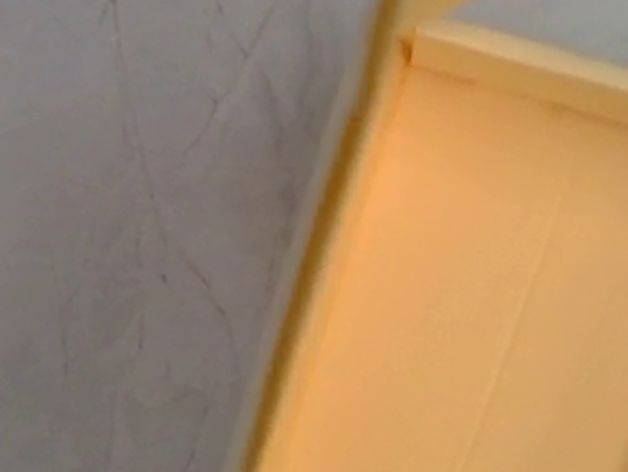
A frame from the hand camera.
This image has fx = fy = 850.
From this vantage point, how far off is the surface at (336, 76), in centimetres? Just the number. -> 22.2
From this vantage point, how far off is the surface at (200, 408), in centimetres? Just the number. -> 23.6
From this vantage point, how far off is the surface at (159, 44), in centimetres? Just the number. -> 22.5
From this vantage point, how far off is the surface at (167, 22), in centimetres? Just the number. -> 22.4
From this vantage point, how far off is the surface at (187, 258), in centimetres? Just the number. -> 23.1
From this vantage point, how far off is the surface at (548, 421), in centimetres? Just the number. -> 22.6
